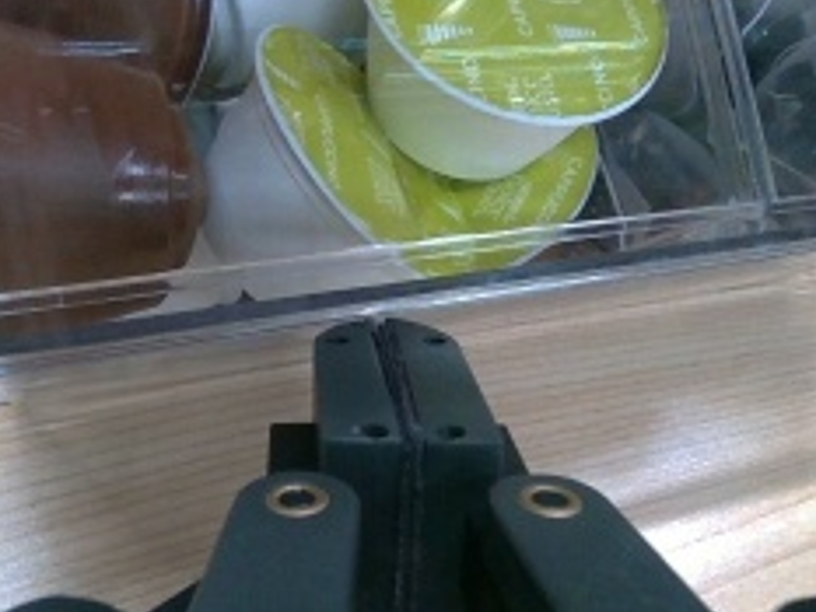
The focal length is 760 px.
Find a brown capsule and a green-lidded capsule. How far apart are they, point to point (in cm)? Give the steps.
Brown capsule: pixel (68, 169), depth ~ 10.2 cm
Green-lidded capsule: pixel (506, 43), depth ~ 11.9 cm
Difference across the image ~ 6.7 cm
Depth difference = 11.9 - 10.2 = 1.7 cm
Straight-line distance = sqrt(difference across the image**2 + depth difference**2) = sqrt(6.7**2 + 1.7**2) = 6.9 cm
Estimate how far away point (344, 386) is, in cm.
9.9
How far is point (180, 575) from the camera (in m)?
0.157
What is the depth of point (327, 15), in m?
0.139
